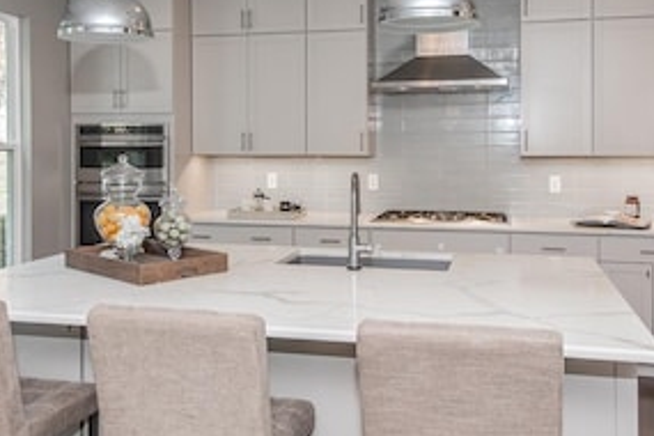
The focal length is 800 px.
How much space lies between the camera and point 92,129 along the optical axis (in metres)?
5.33

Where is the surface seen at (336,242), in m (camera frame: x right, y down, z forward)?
(0.05, 0.14, 5.09)

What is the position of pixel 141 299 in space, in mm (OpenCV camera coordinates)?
(-578, 250, 2455)

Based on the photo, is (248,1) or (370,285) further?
(248,1)

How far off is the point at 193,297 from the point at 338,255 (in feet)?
4.57

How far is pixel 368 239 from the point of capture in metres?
5.05

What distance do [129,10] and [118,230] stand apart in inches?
31.6

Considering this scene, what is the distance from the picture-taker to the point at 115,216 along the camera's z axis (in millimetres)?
2906

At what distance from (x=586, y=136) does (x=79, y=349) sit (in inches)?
141

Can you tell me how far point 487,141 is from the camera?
5465mm

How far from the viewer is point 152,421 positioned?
1.99m

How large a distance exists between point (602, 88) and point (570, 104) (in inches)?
8.1

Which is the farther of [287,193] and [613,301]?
[287,193]

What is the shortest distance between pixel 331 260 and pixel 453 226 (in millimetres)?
1511

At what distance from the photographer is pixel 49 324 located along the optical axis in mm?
2428

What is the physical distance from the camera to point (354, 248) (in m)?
3.19

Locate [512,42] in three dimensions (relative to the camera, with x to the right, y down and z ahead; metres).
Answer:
(1.21, -1.17, 5.35)

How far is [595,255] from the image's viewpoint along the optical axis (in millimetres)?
4828

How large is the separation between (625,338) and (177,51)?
3922mm

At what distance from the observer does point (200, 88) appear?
18.0 ft

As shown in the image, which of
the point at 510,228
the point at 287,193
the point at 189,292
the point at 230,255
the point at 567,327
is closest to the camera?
the point at 567,327

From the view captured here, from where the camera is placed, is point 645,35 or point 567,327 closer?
point 567,327

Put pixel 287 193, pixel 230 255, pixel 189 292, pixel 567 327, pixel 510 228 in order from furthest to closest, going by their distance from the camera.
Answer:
pixel 287 193 → pixel 510 228 → pixel 230 255 → pixel 189 292 → pixel 567 327
